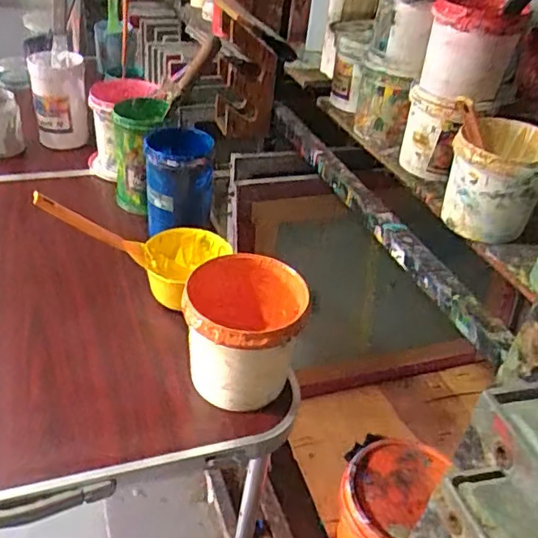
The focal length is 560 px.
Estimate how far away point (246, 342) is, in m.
0.546
